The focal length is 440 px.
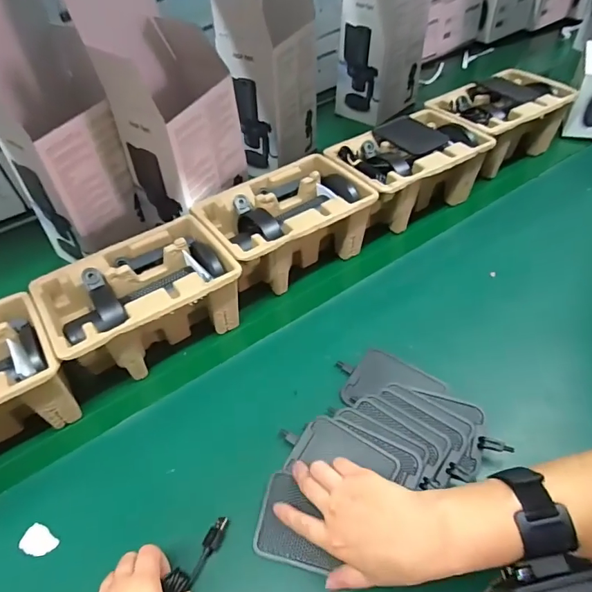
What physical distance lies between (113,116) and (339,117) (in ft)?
1.94

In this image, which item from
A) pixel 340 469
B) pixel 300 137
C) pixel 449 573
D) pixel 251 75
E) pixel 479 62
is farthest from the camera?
pixel 479 62

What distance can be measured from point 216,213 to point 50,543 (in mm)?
444

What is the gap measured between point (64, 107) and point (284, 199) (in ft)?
1.16

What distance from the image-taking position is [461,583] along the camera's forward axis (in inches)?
14.37

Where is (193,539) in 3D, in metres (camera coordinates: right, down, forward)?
(-0.102, 0.242, 0.413)

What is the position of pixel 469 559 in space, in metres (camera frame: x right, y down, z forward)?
(0.115, 0.177, 0.291)

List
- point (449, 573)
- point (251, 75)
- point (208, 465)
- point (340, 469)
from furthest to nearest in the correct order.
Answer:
1. point (251, 75)
2. point (208, 465)
3. point (340, 469)
4. point (449, 573)

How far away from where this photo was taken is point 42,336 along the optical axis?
17.92 inches

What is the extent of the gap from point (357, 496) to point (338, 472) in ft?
0.10

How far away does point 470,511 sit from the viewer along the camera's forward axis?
0.30m

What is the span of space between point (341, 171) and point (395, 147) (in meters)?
0.12

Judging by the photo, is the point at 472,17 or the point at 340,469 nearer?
the point at 340,469

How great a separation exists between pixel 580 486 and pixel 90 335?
1.492ft

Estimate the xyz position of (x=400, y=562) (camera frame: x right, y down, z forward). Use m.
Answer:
(0.075, 0.193, 0.311)

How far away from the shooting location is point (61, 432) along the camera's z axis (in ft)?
1.64

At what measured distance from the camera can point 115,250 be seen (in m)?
0.55

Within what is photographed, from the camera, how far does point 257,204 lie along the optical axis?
635 mm

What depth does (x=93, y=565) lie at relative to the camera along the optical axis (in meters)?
0.39

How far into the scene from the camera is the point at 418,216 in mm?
779

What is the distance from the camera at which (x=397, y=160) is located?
70.1 centimetres

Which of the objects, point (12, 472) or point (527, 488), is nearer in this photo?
point (527, 488)

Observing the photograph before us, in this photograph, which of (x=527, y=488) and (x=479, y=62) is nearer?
(x=527, y=488)
